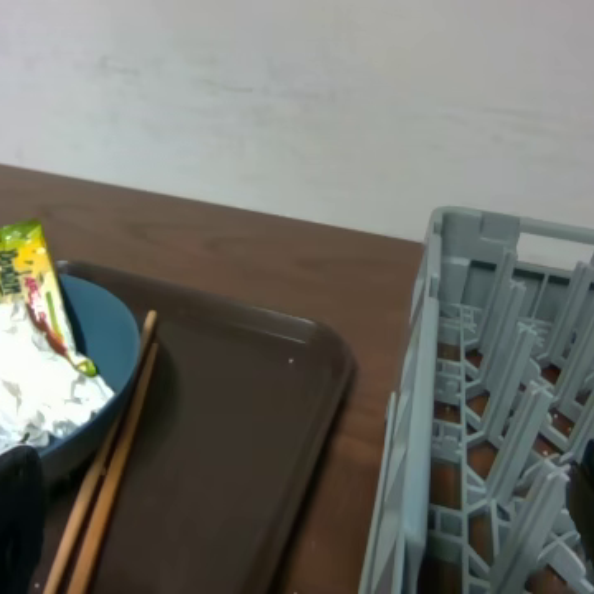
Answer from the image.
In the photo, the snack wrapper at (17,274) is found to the left of the gripper.
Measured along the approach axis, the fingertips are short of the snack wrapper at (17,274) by 258 millimetres.
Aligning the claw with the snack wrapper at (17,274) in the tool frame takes 192 millimetres left and 66 millimetres down.
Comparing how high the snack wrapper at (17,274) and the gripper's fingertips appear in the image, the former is higher.
